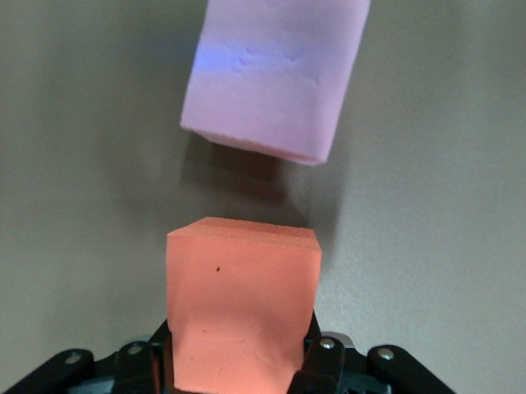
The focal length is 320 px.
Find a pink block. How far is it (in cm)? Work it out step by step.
Location: (274, 59)
Opposite edges: (198, 48), (346, 84)
Span in the image = √((346 - 198)² + (84 - 48)²) = 152 px
Physical span ≈ 5.8 cm
Depth = focal length × physical span / span in the image = 320 × 5.8 / 152 = 12.2 cm
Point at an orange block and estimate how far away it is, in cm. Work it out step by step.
Location: (242, 278)
Opposite edges: (168, 302), (311, 312)
Span in the image = √((311 - 168)² + (312 - 302)²) = 143 px
Physical span ≈ 5.5 cm
Depth = focal length × physical span / span in the image = 320 × 5.5 / 143 = 12.3 cm
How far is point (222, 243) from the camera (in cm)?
11.6
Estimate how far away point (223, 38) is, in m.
0.121
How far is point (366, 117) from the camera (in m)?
0.176
